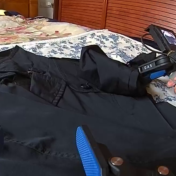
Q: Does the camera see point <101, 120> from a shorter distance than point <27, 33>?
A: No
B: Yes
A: B
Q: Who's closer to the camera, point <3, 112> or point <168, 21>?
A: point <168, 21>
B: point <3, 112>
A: B
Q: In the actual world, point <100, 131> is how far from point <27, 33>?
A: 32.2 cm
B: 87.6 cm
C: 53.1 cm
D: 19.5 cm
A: B
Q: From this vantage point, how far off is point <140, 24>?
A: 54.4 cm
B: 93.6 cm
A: B
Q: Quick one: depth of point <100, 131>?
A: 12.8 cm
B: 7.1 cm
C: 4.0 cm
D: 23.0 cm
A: D
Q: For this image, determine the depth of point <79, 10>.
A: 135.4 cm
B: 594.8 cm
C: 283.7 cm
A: A
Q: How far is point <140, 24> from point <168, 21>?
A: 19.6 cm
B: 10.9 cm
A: A
